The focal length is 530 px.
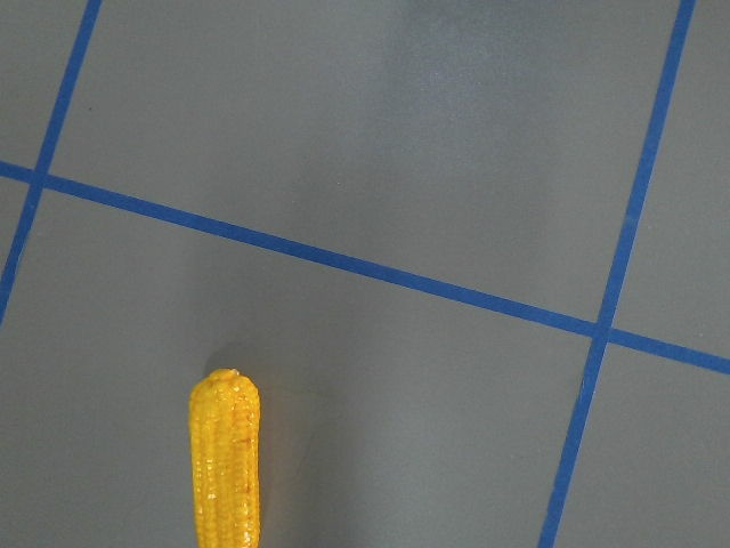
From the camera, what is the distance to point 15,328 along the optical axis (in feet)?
1.19

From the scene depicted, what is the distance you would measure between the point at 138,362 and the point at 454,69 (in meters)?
0.29

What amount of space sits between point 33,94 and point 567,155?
0.37 m

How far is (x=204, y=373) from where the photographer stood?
1.175 feet

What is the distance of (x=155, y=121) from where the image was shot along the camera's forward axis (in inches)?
14.37

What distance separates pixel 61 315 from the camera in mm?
362

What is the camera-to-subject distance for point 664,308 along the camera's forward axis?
13.84 inches

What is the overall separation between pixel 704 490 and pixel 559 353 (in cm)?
13.1

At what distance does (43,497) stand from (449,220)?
33.5 cm

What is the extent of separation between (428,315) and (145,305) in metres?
0.19

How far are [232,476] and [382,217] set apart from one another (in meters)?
0.19

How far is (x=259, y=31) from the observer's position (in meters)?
0.36

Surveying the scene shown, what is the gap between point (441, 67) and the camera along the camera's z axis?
0.36 m

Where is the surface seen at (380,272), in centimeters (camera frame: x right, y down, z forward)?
(1.0, 0.0, 35.7)

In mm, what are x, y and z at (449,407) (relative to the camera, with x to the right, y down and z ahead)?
(57, 90, 353)

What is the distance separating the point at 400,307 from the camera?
0.36 m

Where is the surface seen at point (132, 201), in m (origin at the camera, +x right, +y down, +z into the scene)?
(-0.161, -0.049, 0.364)

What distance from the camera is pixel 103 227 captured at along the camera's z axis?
0.36 m
